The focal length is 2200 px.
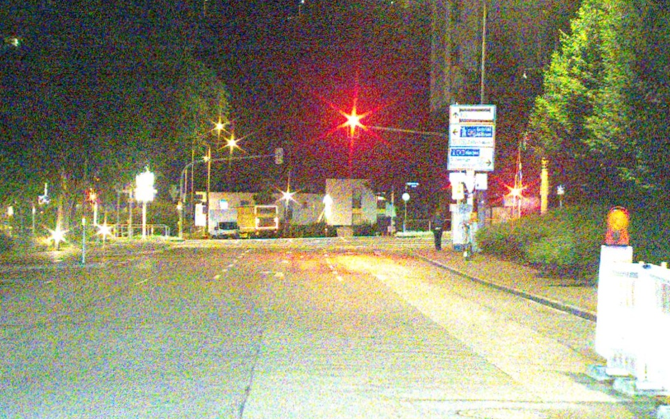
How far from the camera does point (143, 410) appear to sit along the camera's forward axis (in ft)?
55.7

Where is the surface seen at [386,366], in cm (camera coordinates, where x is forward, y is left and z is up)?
(2237, -52, -159)

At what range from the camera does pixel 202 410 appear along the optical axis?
56.3 ft

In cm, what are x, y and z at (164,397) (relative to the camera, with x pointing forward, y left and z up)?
(1832, 143, -156)

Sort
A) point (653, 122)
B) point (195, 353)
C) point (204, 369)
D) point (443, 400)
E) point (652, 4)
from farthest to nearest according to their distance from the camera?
point (652, 4) → point (653, 122) → point (195, 353) → point (204, 369) → point (443, 400)

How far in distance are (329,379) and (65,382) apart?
8.13 ft

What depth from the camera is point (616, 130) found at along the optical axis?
4629cm

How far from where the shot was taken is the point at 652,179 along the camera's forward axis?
42.6 m

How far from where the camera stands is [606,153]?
162 feet

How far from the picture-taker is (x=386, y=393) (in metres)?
19.3

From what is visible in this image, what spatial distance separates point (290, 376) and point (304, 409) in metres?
3.36

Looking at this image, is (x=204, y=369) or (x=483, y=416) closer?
(x=483, y=416)

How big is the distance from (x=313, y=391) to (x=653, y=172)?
2461 cm

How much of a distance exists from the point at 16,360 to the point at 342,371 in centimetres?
349

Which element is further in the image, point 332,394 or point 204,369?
point 204,369

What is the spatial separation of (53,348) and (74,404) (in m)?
7.02

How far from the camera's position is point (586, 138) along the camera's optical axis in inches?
1972

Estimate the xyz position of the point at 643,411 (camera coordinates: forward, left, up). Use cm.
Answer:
(1781, -250, -162)

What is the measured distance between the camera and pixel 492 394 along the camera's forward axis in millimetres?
19041

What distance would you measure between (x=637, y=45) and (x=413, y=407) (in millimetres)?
29253

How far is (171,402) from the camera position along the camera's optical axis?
17708 millimetres

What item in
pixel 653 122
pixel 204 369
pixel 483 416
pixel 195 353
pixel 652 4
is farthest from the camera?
pixel 652 4

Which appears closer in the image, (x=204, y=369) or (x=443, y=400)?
(x=443, y=400)
